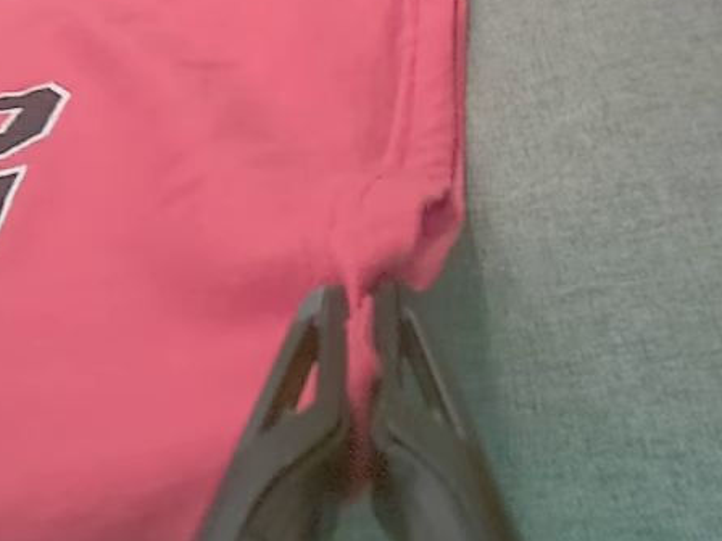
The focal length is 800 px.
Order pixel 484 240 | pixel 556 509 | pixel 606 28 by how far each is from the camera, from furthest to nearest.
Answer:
pixel 606 28
pixel 484 240
pixel 556 509

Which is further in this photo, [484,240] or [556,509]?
[484,240]

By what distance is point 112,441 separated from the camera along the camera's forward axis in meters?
0.160

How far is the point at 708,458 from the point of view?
14.3 centimetres

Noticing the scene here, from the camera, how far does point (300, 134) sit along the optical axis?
0.216m

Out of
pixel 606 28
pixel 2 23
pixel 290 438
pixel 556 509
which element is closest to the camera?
pixel 290 438

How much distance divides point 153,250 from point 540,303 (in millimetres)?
95

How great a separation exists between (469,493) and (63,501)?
109 millimetres

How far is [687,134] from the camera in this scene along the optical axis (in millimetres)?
187

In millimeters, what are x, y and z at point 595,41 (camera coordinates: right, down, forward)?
(64, -63, 216)

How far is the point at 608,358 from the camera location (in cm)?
15.8

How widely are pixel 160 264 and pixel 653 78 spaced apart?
0.133 m

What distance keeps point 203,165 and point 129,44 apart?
0.273ft

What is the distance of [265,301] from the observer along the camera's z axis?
0.577ft

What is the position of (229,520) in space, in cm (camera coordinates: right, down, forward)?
(-1.2, 2.2, 7.1)

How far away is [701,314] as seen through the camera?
0.521 feet

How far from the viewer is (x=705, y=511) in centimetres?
13.8

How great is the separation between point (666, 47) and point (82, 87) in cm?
18.1

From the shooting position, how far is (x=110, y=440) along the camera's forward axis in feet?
0.530

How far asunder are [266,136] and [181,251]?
1.74 inches

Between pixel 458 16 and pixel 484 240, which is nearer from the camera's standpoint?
pixel 484 240

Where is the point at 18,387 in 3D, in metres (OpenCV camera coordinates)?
(-0.079, 0.027, 0.181)
